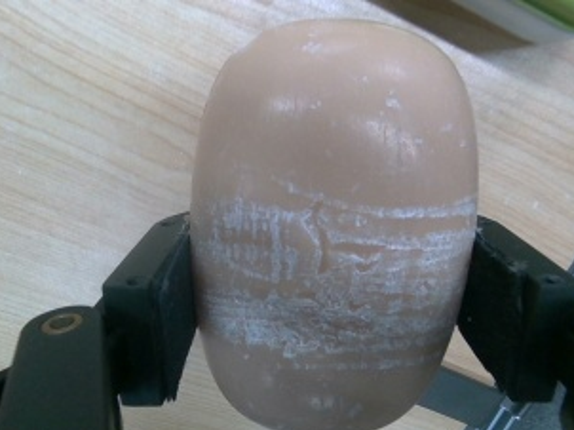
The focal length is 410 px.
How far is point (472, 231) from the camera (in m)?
0.078
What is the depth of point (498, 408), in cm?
18.0
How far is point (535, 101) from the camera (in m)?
0.144
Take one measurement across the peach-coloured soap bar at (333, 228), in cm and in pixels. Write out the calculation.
Actual size ≈ 5.4 cm
Edges: (190, 222), (475, 234)
Size in pixels = √((475 - 190)² + (234 - 222)²) = 285 px
